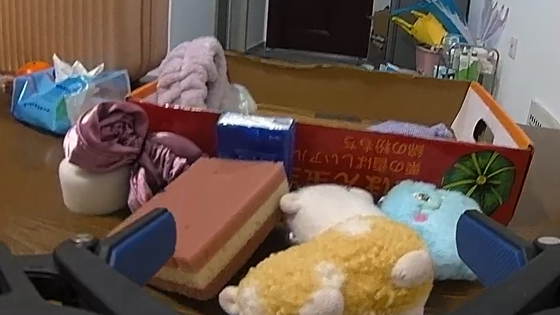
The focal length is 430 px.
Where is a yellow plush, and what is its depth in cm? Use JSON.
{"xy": [346, 279], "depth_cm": 18.5}
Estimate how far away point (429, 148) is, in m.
0.31
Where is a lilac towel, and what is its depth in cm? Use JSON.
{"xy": [192, 73], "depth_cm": 36.5}
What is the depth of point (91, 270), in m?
0.07
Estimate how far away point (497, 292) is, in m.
0.07
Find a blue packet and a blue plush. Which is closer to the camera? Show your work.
Blue packet: pixel (255, 136), depth ≈ 29.5 cm
Blue plush: pixel (424, 214), depth ≈ 26.7 cm
Depths: 26.7 < 29.5
Closer to the camera: blue plush
